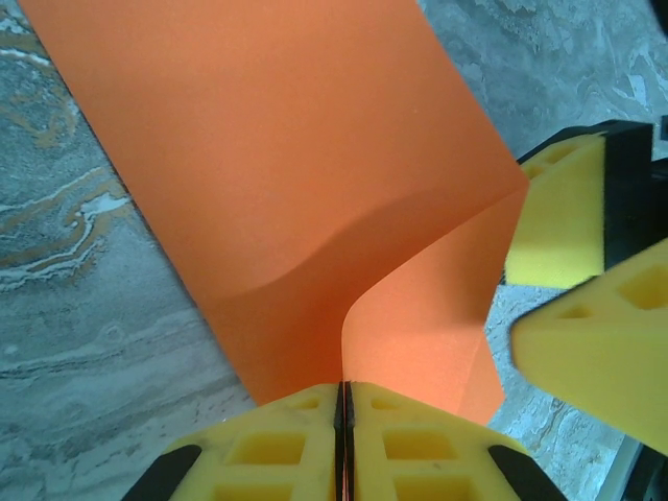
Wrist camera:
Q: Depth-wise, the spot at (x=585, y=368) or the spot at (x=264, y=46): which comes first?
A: The spot at (x=585, y=368) sits closer.
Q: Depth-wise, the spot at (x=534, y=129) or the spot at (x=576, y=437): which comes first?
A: The spot at (x=534, y=129) sits closer.
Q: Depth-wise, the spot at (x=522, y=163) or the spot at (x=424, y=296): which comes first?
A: The spot at (x=424, y=296) sits closer.
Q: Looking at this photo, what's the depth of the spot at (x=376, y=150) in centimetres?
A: It's roughly 12.7 cm from the lens.
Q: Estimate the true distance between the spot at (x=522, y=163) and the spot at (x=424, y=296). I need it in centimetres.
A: 7.6 cm
